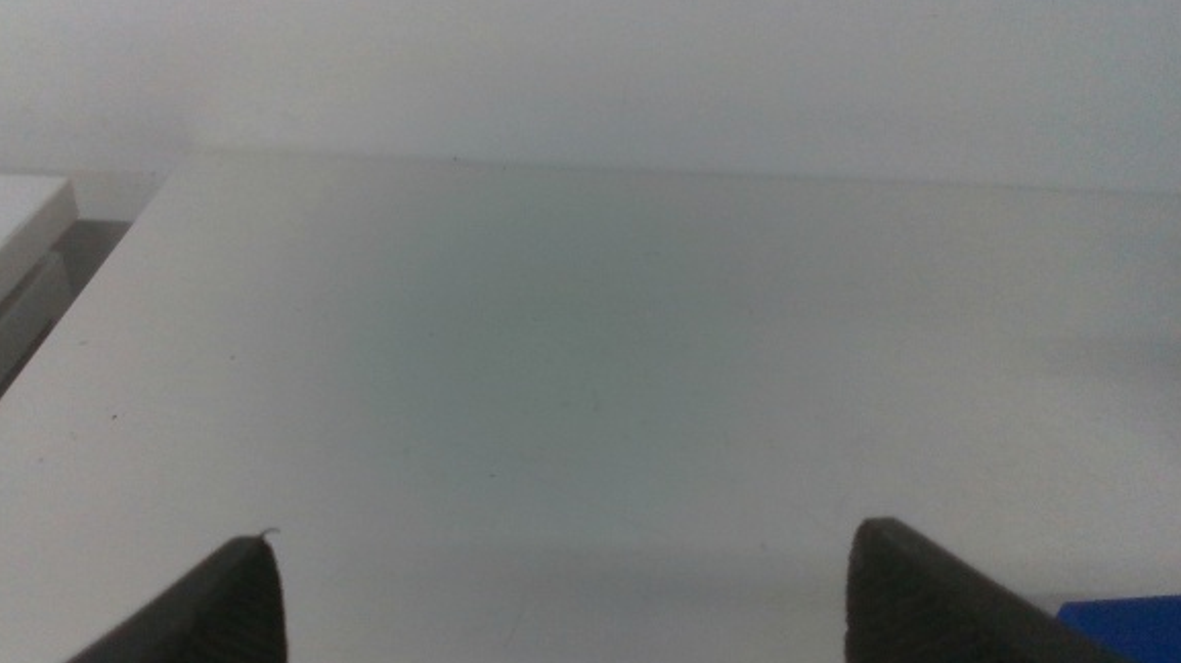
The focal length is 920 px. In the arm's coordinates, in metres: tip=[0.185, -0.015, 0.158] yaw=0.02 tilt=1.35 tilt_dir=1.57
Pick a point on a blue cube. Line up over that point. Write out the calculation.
Blue cube: at (1132, 629)
Going straight down, the gripper lands: below the image
Gap right in the image ≈ 0.171 m
Gap up in the image ≈ 0.087 m
Image right, in the arm's axes = (cos(yaw), sin(yaw)) = (cos(0.02), sin(0.02)) = (1.000, 0.020)
Image up, in the arm's axes = (-sin(yaw), cos(yaw)) = (-0.020, 1.000)
Move = gap right × image right + gap up × image up = 0.171 × (1.000, 0.020) + 0.087 × (-0.020, 1.000) = (0.169, 0.090) m
Goal = tip + move = (0.185, -0.015) + (0.169, 0.090) = (0.354, 0.075) m
Length of the move = √(0.169² + 0.090²) = 0.191 m
Lined up already (within 0.02 m)? 0.191 ≥ 0.02, so no
